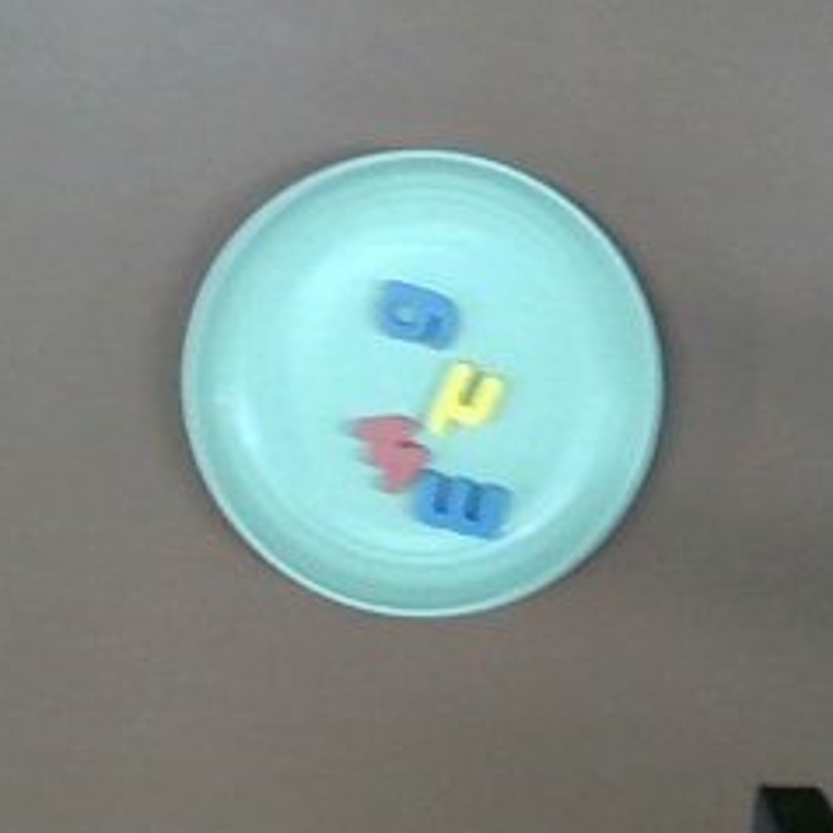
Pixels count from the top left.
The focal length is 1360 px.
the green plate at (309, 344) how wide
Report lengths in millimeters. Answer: 200 mm.
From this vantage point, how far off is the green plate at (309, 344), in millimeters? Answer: 590 mm.
